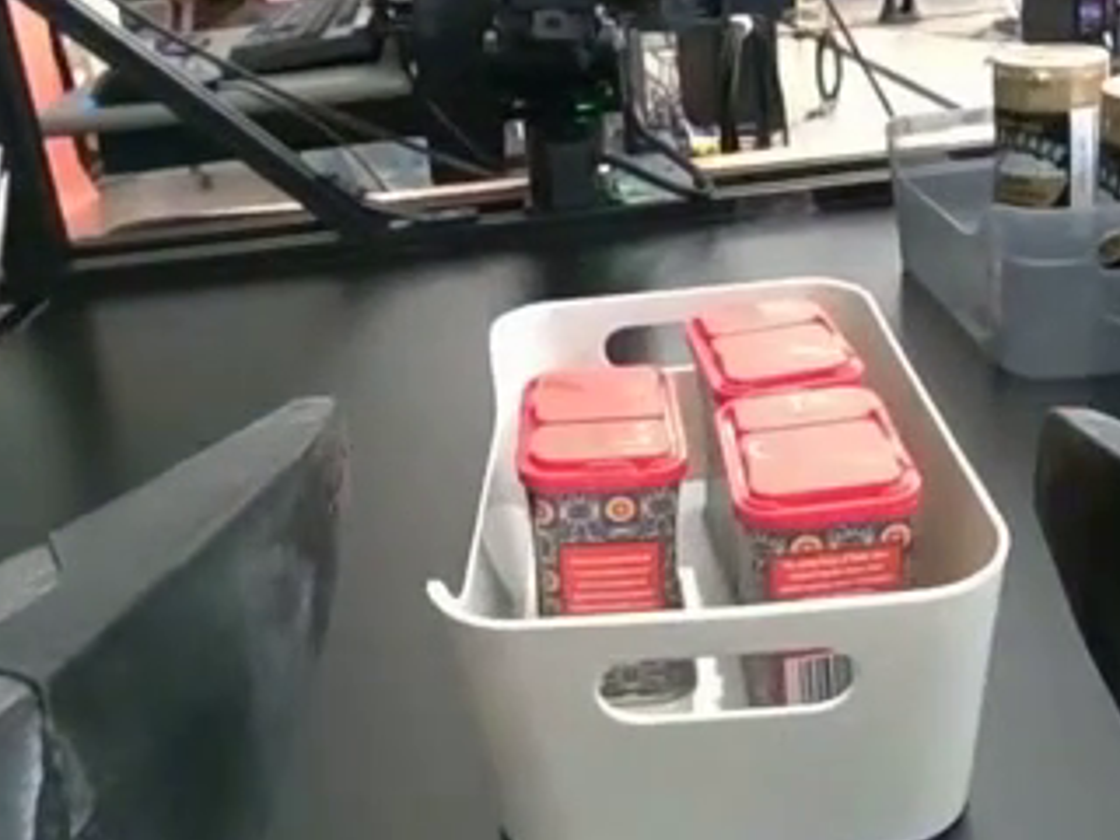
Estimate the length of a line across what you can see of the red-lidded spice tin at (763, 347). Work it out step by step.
Actual size ≈ 4.5 cm
Endpoints: (694, 357), (840, 338)
Size in the image = √((840 − 694)² + (357 − 338)²) = 147 px
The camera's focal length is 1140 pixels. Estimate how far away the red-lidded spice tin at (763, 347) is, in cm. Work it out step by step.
Distance = focal length × actual size / size in the image = 1140 × 4.5 / 147 = 34.9 cm
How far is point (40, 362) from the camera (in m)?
0.619
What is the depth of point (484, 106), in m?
0.825
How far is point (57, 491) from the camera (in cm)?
47.4
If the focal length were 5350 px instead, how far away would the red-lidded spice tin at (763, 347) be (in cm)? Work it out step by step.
Distance = focal length × actual size / size in the image = 5350 × 4.5 / 147 = 163.8 cm
